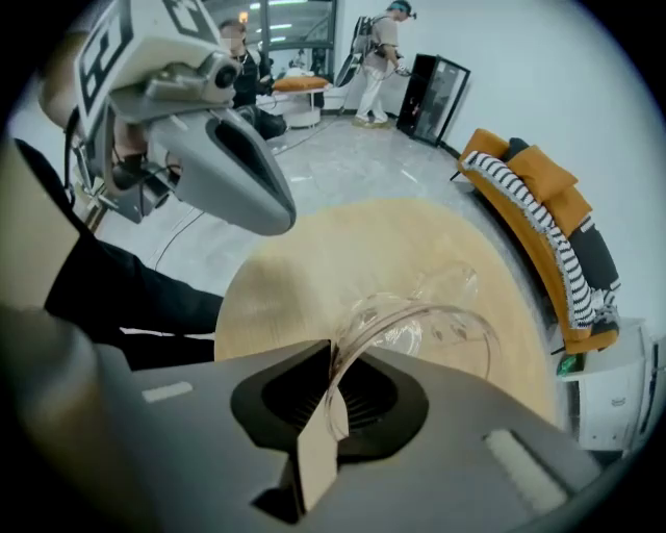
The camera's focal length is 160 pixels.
Input: how far away is the surface at (391, 182) from the camera in this shot
Tell me briefly.
Output: Around 1.02 meters.
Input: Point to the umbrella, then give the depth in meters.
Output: I can't find the umbrella in this picture.
Input: So how far away from us is the round wooden table at (343, 250) in this picture? Answer in a sentence.
Output: Its depth is about 0.22 meters.
Input: quick check: the surface at (355, 179) or the surface at (424, 158) closer to cam? Tell me briefly.
Output: Should be the surface at (355, 179).
